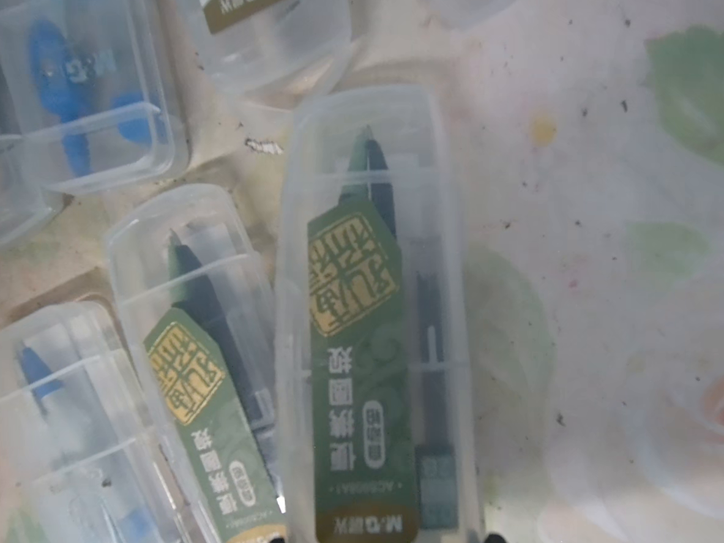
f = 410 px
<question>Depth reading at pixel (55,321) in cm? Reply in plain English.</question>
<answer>The camera is separated from pixel (55,321) by 13.3 cm.</answer>
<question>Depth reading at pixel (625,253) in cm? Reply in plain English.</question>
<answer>The camera is separated from pixel (625,253) by 11.6 cm.</answer>
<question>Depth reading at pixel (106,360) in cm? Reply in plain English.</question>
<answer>The camera is separated from pixel (106,360) by 13.5 cm.</answer>
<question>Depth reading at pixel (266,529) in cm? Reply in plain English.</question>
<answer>The camera is separated from pixel (266,529) by 11.3 cm.</answer>
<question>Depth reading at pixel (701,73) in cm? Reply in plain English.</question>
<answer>The camera is separated from pixel (701,73) by 11.2 cm.</answer>
